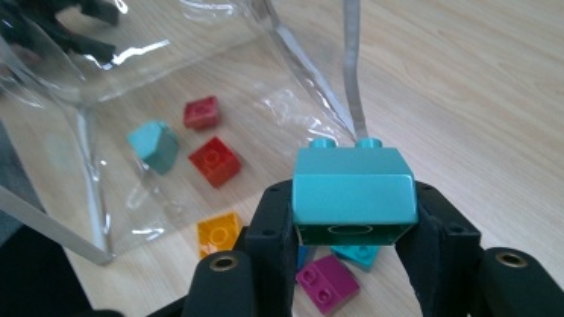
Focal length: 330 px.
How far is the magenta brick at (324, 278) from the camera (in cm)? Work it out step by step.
Physical span ≈ 3.3 cm
Edges: (312, 262), (344, 303)
Apparent span = √((344 − 312)² + (303 − 262)²) = 52 px
Depth = focal length × physical span / apparent span = 330 × 3.3 / 52 = 20.9 cm
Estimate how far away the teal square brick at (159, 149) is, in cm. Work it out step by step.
Physical span ≈ 4.1 cm
Edges: (140, 126), (171, 163)
Apparent span = √((171 − 140)² + (163 − 126)²) = 48 px
Depth = focal length × physical span / apparent span = 330 × 4.1 / 48 = 28.2 cm
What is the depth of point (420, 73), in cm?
33.0
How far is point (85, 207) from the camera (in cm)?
29.7
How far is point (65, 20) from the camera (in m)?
0.441
